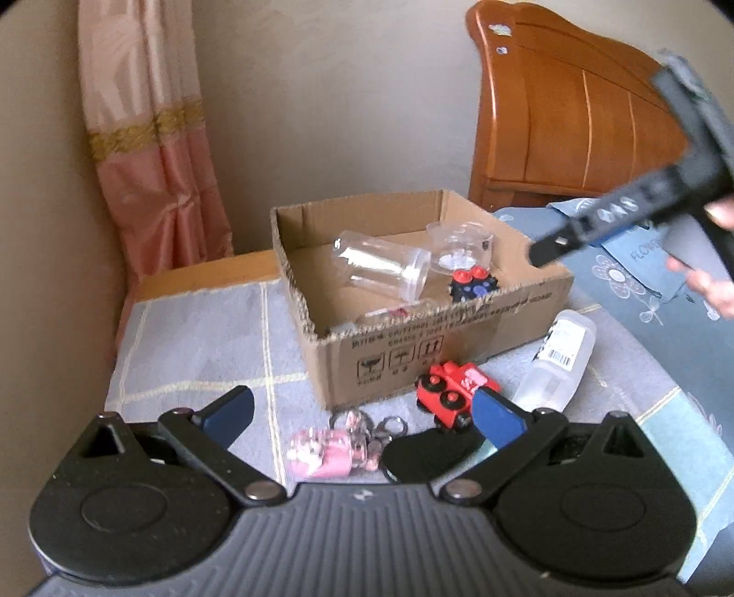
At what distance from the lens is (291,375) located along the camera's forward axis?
0.936ft

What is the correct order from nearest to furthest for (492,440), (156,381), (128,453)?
1. (128,453)
2. (492,440)
3. (156,381)

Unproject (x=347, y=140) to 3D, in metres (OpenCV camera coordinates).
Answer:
(-0.044, -0.457, 0.851)

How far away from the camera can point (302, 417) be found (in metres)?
0.25

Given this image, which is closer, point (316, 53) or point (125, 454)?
point (125, 454)

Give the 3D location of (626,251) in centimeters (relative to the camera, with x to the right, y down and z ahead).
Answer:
(62.8, -13.6, 62.8)

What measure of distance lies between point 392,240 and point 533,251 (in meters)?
0.27

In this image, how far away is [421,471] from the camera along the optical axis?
207mm

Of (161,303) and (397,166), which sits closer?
(161,303)

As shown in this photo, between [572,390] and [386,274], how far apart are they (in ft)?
0.67

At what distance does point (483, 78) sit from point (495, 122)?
133 mm

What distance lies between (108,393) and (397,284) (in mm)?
306

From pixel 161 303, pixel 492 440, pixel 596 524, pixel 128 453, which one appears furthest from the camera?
pixel 161 303

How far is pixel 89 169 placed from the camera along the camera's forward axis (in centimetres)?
44.7

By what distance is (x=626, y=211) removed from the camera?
131mm

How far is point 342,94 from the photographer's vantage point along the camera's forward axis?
2.522 ft

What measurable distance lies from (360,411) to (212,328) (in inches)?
6.80

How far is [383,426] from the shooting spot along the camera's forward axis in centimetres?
24.7

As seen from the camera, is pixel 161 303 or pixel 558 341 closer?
pixel 558 341

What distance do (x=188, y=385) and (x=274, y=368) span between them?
0.257 ft

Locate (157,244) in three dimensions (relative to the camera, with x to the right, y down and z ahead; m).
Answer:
(-0.407, -0.128, 0.581)

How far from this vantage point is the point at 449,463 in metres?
0.21

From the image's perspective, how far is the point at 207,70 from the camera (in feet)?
2.11
